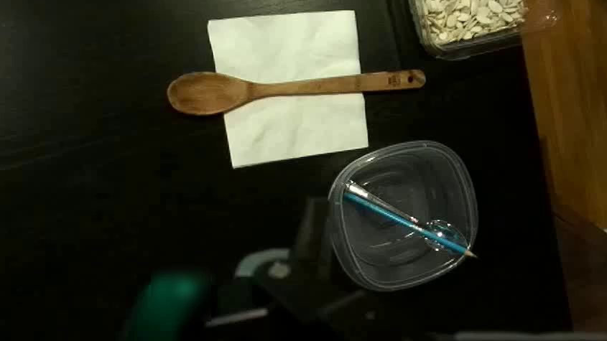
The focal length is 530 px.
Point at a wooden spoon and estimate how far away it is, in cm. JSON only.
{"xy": [309, 86], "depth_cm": 61.7}
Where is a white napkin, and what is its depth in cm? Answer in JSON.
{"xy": [299, 132], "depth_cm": 61.8}
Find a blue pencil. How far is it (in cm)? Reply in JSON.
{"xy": [401, 220], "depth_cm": 62.9}
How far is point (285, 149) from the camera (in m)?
0.615
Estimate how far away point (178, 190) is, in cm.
58.4
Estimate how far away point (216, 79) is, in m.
0.582
